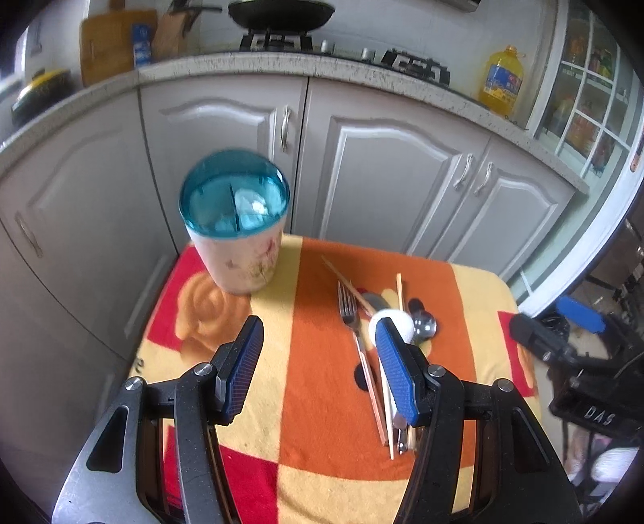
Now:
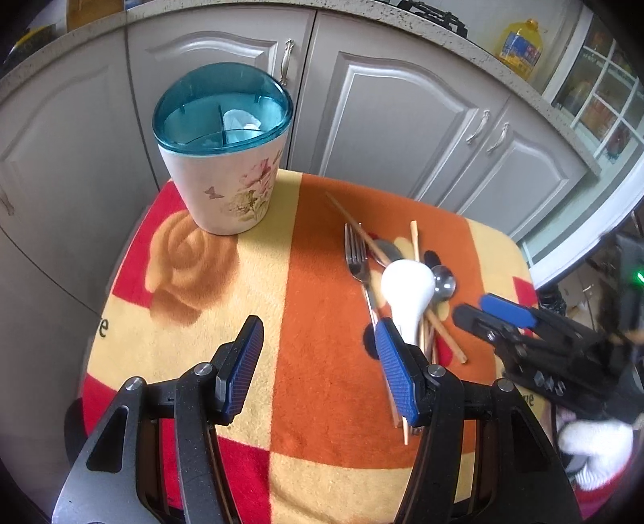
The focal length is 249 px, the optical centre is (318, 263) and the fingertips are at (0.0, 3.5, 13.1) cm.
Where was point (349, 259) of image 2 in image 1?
[342, 311]
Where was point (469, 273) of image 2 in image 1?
[451, 314]
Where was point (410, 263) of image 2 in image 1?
[394, 312]
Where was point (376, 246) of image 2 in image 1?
[364, 300]
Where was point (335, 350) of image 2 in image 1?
[331, 385]
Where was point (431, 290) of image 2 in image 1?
[412, 332]
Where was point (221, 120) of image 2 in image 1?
[233, 199]
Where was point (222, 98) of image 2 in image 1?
[233, 179]
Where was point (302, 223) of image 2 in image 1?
[303, 283]
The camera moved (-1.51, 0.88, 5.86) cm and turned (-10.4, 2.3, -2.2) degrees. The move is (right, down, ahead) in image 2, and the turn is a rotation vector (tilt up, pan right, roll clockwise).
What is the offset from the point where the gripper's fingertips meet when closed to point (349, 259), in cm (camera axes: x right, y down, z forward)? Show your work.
In image 1: (342, 311)
Lens distortion: small
Corrected for the turn = (342, 311) rotated by (10.4, -2.3, 2.2) degrees = (331, 266)
Disparity in x = 331 − 349 = -18 px
Pixels from centre = 331 − 318 = 13 px
Depth = (focal length × move right − pixels from centre × move ahead) / disparity = (249 × (-1.51) − 13 × 5.86) / (-18) = (-375.99 − 76.18) / (-18) = -452.17 / (-18) = 25.1 cm
Right of the camera = (x − centre x) × depth / focal length = (349 − 318) × 25.1 / 249 = 3.1 cm
Down from the camera = (y − centre y) × depth / focal length = (259 − 263) × 25.1 / 249 = -0.4 cm
Offset = (right, down, depth) − fingertips = (3.1, -0.4, 25.1) − (0.0, 3.5, 13.1) = (3.1, -3.9, 12.0) cm
Would the fingertips close on that exact spot? no
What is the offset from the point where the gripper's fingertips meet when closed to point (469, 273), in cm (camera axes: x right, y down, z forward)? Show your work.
In image 1: (451, 314)
Lens distortion: too large to triangulate
Depth ≈ 27.6 cm
Right of the camera ≈ 19.3 cm
Down from the camera ≈ 1.3 cm
Offset = (right, down, depth) − fingertips = (19.3, 1.3, 27.6) − (0.0, 3.5, 13.1) = (19.3, -2.2, 14.5) cm
Would the fingertips close on that exact spot? no
